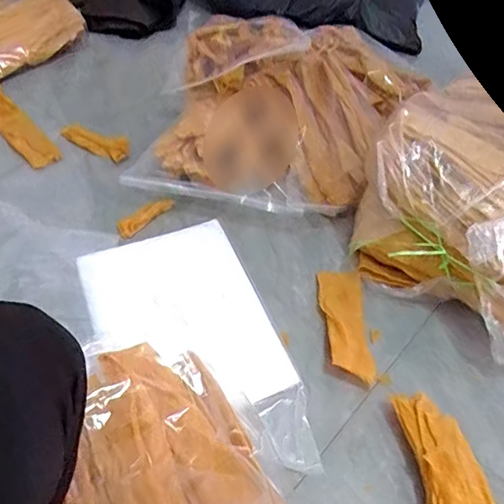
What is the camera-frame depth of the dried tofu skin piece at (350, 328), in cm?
78.7
